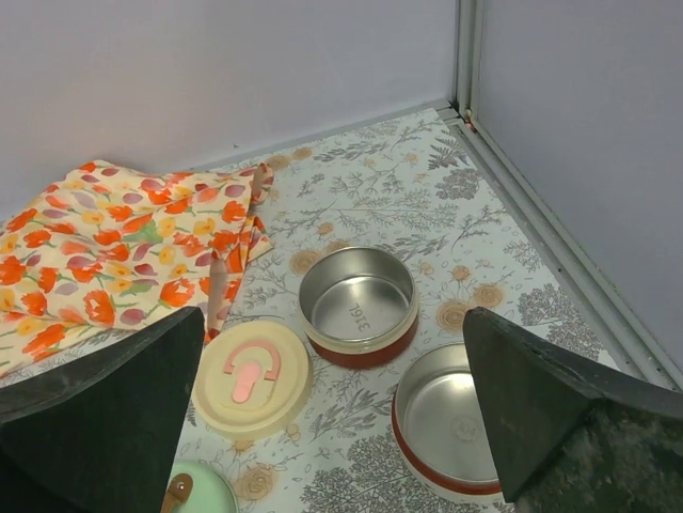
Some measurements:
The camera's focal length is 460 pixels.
[request] Estimate how far from the lens point (x=212, y=292) is. Report lengths in cm.
[reply] 48.7 centimeters
[request] Relative to the camera, is point (x=421, y=364) nearer than point (x=450, y=276)?
[reply] Yes
[request] Estimate the true distance between point (x=421, y=364) and point (x=572, y=370). Report lengths in cm.
[reply] 30.2 centimeters
[request] Along the viewing direction, how far away is point (x=259, y=115) (cm)?
[reply] 68.9 centimeters
